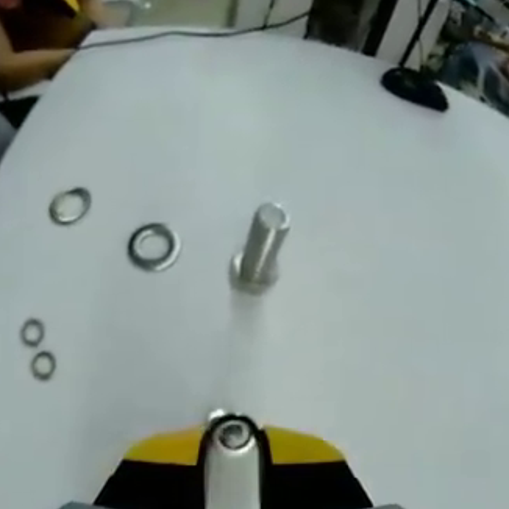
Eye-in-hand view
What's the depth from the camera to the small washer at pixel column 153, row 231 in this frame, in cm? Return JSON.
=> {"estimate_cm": 22.9}
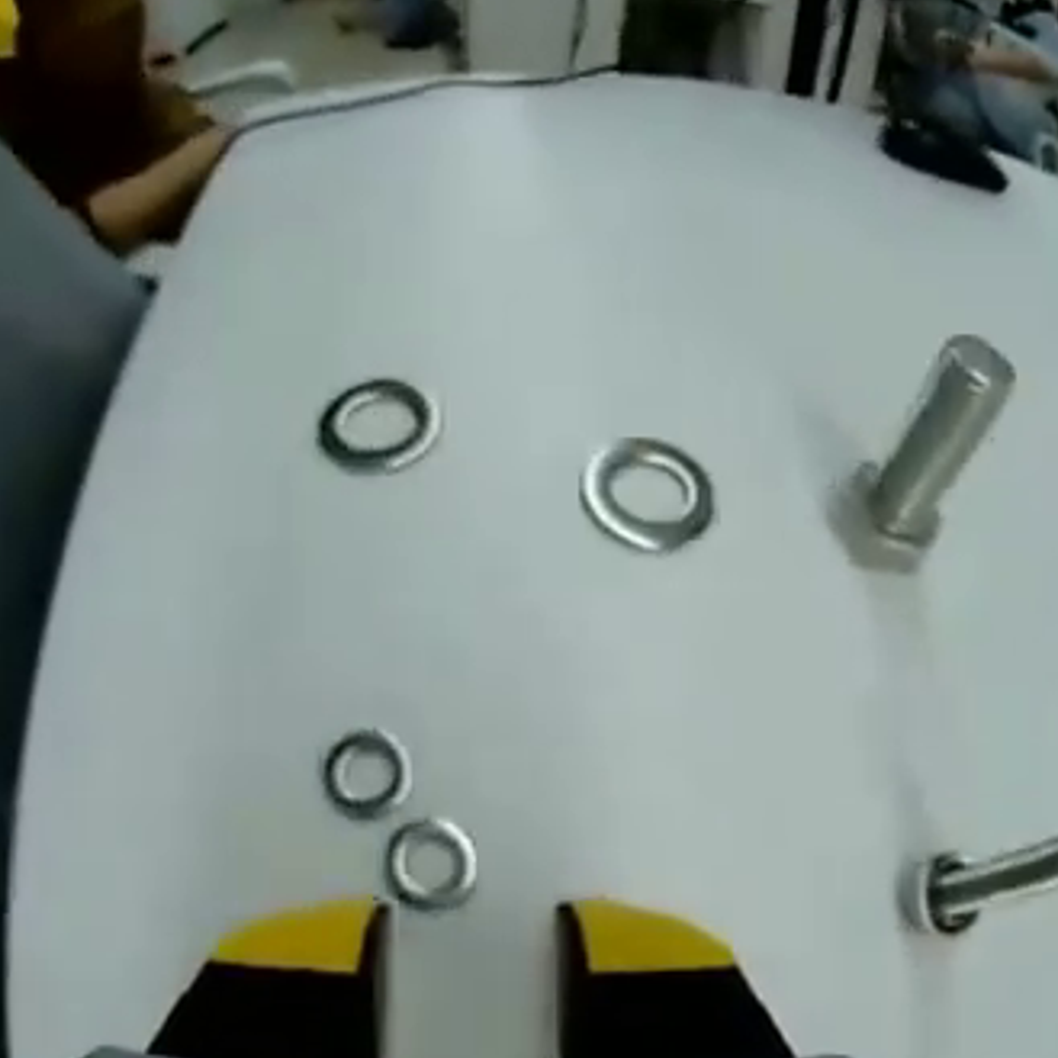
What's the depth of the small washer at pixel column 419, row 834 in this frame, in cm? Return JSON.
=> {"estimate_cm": 13.7}
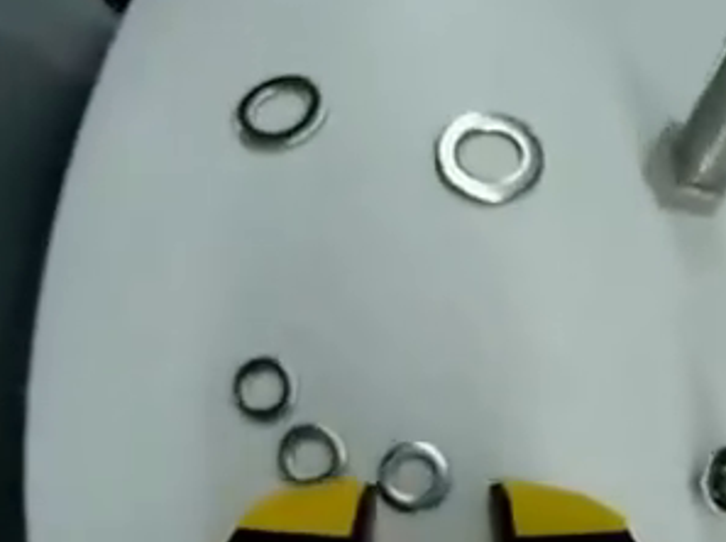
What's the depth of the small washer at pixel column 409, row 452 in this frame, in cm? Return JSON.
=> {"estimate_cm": 13.1}
